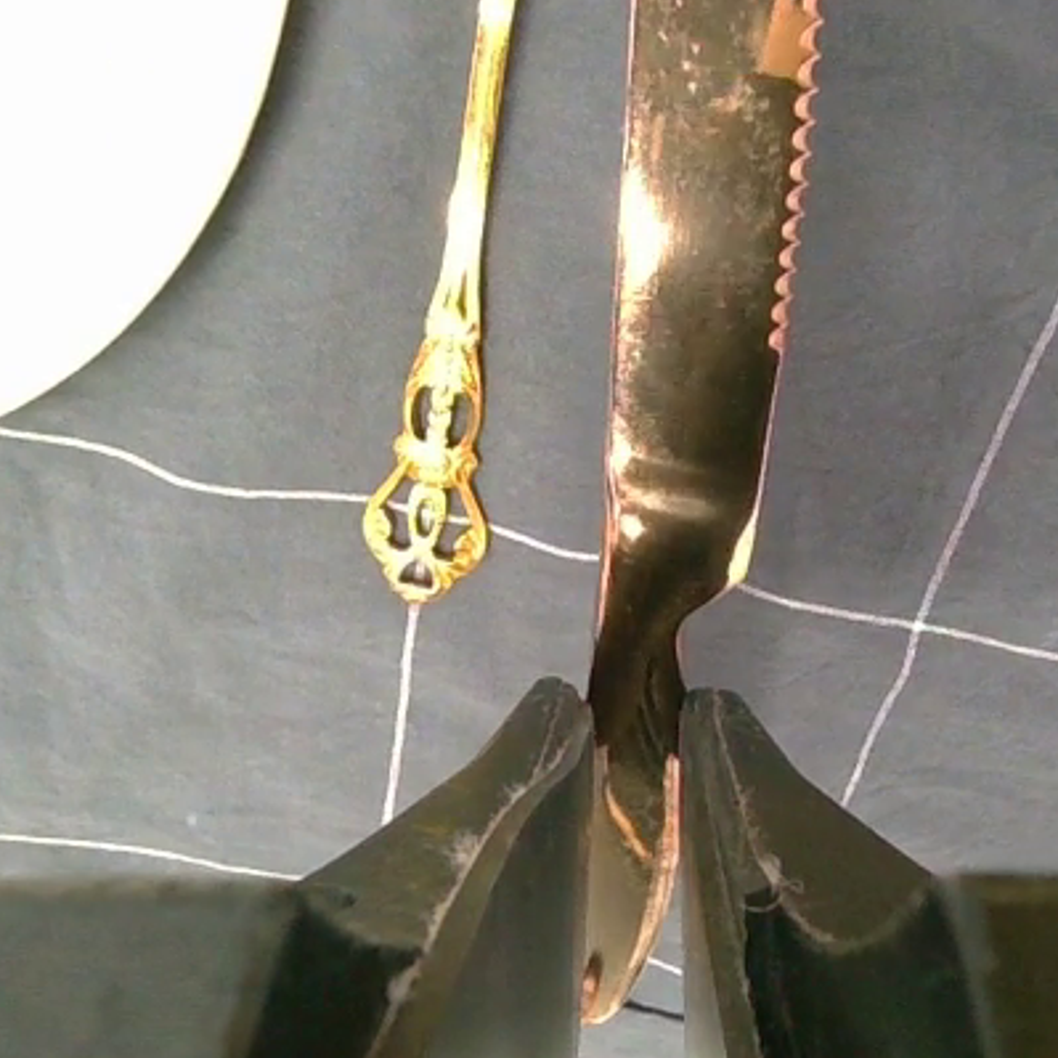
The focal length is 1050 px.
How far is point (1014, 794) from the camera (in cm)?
20.2
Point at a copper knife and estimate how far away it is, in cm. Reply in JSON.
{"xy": [704, 290], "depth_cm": 11.4}
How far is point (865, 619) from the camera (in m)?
0.183
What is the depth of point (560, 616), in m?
0.185
